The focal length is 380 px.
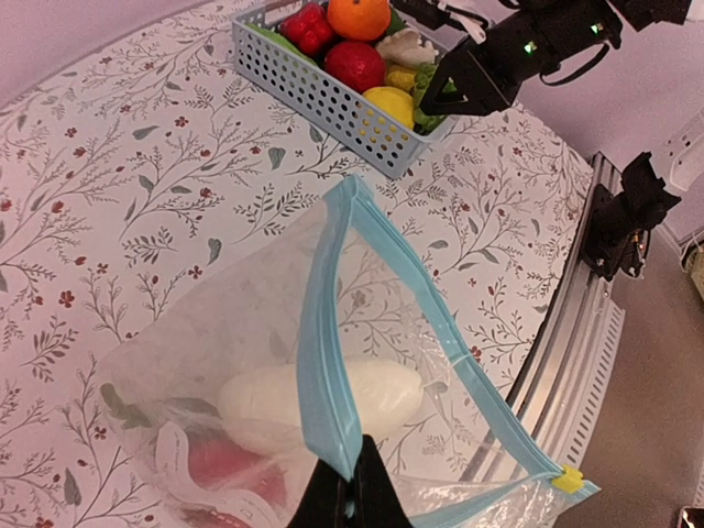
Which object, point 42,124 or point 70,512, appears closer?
point 70,512

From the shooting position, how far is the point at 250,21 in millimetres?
401

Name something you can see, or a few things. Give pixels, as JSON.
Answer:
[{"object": "blue zipper", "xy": [320, 319]}]

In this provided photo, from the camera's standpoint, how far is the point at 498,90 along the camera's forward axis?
27.6 cm

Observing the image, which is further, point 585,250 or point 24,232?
point 585,250

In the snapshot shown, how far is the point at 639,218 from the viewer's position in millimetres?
416

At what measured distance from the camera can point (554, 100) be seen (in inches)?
24.15

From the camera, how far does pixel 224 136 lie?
395 millimetres

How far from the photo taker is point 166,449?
0.794 feet

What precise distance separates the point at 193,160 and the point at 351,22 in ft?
0.773

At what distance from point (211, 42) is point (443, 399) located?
0.556m

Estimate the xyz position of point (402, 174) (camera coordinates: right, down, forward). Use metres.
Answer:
(0.061, -0.097, 0.418)

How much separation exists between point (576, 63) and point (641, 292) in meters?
0.415

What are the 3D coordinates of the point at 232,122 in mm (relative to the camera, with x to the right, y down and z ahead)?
(-136, -160, 407)

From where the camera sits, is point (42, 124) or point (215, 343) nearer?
point (215, 343)

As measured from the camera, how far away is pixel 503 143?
524 millimetres

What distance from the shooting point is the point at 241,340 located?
0.994 feet

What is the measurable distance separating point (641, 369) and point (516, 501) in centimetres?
29.5
